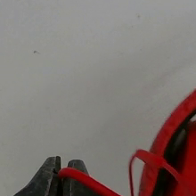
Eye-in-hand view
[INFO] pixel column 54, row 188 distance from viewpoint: 11 centimeters
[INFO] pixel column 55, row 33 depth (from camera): 51 centimeters
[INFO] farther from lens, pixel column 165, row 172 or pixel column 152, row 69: Pixel column 152, row 69
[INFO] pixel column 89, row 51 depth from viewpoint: 48 centimeters
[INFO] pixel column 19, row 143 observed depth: 49 centimeters
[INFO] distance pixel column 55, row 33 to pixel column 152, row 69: 15 centimeters
